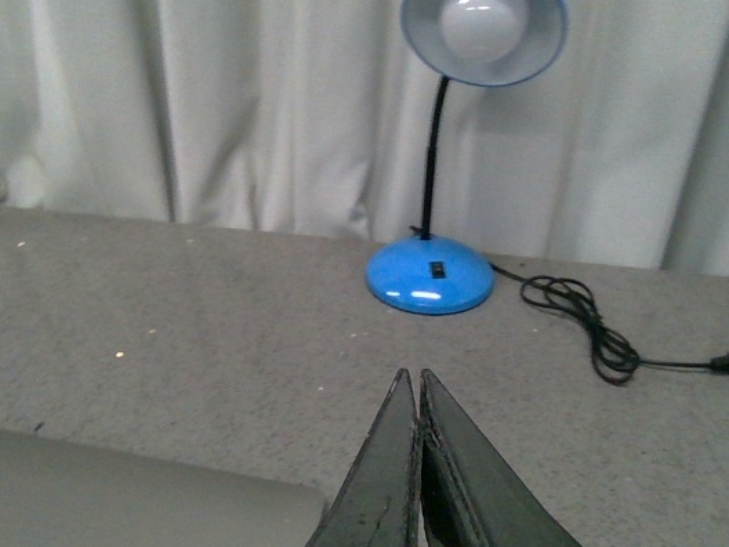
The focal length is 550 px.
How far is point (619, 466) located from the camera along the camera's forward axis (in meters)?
0.41

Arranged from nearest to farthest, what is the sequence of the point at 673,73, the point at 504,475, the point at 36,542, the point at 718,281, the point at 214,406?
1. the point at 504,475
2. the point at 36,542
3. the point at 214,406
4. the point at 673,73
5. the point at 718,281

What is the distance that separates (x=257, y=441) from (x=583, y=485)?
0.24m

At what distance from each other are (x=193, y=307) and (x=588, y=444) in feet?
1.29

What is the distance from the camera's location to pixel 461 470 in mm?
74

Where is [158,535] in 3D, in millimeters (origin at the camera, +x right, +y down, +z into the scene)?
(-132, 167, 349)

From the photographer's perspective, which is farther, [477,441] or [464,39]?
[464,39]

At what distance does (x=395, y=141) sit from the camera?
24.83 inches

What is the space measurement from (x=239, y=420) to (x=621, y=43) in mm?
508

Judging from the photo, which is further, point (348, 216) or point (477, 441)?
point (348, 216)

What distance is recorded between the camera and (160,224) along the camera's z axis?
741 millimetres

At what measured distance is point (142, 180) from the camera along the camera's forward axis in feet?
2.32

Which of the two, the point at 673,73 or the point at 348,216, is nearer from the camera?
the point at 673,73

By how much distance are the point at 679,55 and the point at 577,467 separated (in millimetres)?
403

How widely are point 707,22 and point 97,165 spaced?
69.5cm

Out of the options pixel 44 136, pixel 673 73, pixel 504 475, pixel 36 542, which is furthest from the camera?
pixel 44 136

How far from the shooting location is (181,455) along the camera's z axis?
0.41m

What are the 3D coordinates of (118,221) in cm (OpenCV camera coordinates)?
(-34.0, -7.2, 75.0)

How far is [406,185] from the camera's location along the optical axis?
651 mm

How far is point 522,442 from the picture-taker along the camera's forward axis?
0.42 metres

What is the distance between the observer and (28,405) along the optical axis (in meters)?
0.46

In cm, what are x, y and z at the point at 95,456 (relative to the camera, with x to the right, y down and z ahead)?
(-19.8, 13.5, 40.3)

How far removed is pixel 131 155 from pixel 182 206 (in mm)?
89
